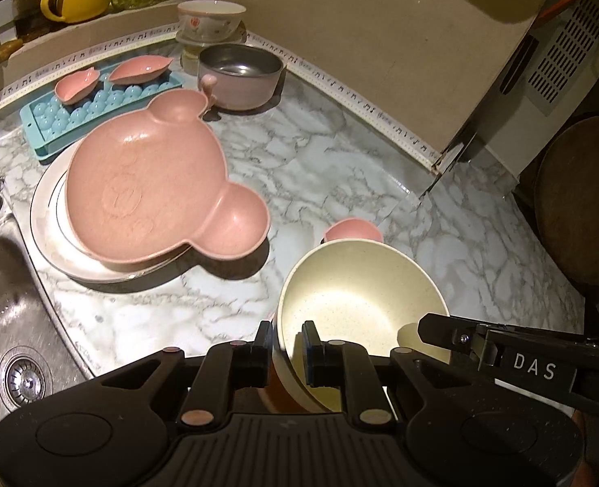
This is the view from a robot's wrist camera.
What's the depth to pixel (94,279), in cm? I'd estimate 20.3 cm.
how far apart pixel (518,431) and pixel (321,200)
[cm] The distance is about 33.1 cm.
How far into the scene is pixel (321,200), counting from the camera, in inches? Roughly 14.2 in from the viewpoint.
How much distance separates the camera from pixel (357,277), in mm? 201 mm.
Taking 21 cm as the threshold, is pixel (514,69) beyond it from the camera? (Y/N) Y
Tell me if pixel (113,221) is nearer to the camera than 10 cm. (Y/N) N
